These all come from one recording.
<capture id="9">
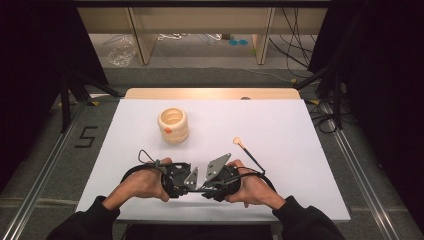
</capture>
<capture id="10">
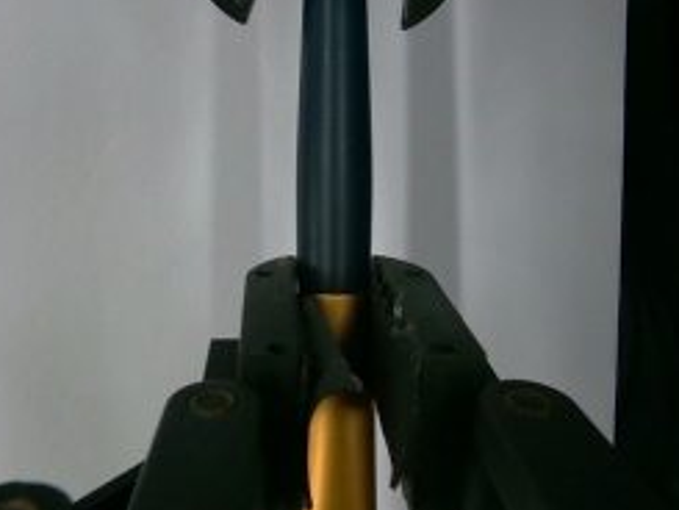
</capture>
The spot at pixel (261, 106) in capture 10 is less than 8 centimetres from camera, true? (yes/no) No
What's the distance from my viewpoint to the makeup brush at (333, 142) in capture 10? Relative to the camera, the makeup brush at (333, 142) in capture 10 sits at a depth of 8.9 centimetres.
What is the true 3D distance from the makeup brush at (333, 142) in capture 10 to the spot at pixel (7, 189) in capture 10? The distance separating the makeup brush at (333, 142) in capture 10 and the spot at pixel (7, 189) in capture 10 is roughly 13.2 centimetres.
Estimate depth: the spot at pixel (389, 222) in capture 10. From the lens, the spot at pixel (389, 222) in capture 10 is about 16.5 centimetres away.
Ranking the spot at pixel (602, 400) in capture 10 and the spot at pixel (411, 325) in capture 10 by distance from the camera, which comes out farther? Of the spot at pixel (602, 400) in capture 10 and the spot at pixel (411, 325) in capture 10, the one farther from the camera is the spot at pixel (602, 400) in capture 10.
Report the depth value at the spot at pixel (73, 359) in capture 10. The distance between the lens and the spot at pixel (73, 359) in capture 10 is 17.6 centimetres.
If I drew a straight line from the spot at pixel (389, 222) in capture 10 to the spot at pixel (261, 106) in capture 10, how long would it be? The spot at pixel (389, 222) in capture 10 and the spot at pixel (261, 106) in capture 10 sit about 4.8 centimetres from each other.
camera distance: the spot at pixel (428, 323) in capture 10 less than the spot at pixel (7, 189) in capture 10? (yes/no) Yes
